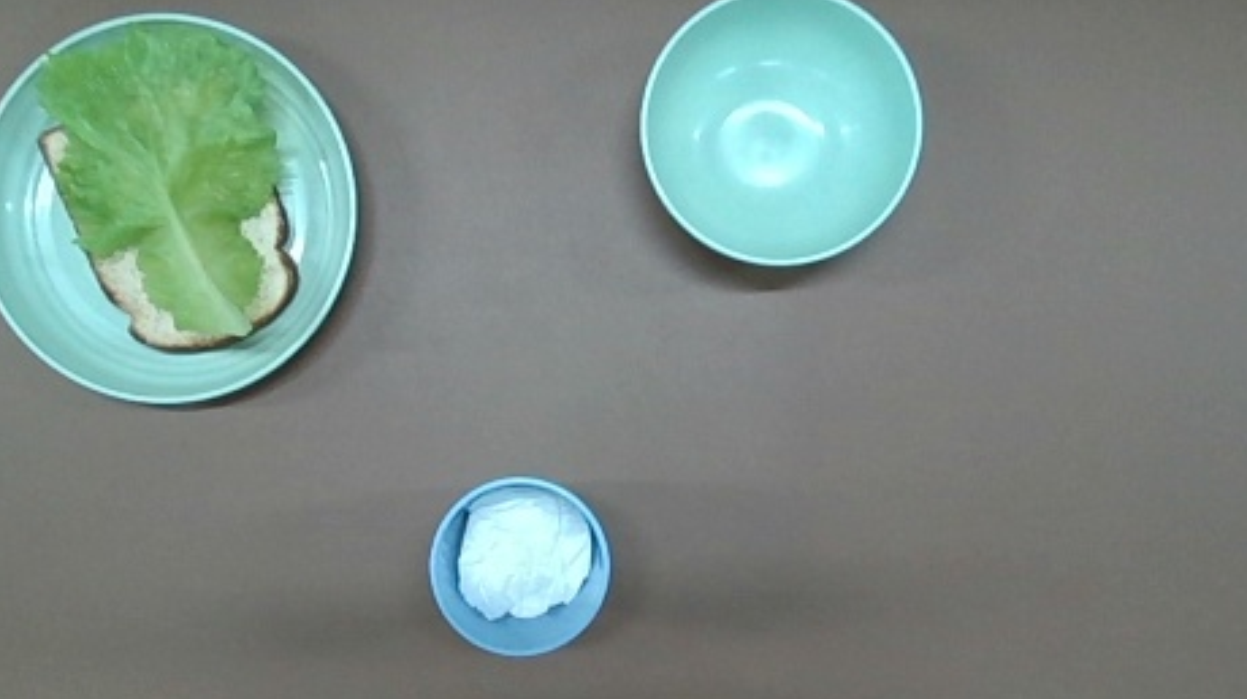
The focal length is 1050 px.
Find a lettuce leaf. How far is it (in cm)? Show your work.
Location: (169, 166)
Opposite edges: (139, 25), (201, 331)
Apparent span = √((201 − 139)² + (331 − 25)²) = 312 px
Physical span ≈ 16.3 cm
Distance from the camera = focal length × physical span / apparent span = 1050 × 16.3 / 312 = 54.9 cm
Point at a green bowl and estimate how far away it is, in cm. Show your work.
Location: (784, 98)
Opposite edges: (641, 124), (920, 124)
Apparent span = 920 − 641 = 279 px
Physical span ≈ 13.5 cm
Distance from the camera = focal length × physical span / apparent span = 1050 × 13.5 / 279 = 50.8 cm
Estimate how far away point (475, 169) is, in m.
0.558
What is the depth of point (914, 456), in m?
0.559
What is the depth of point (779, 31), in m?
0.521
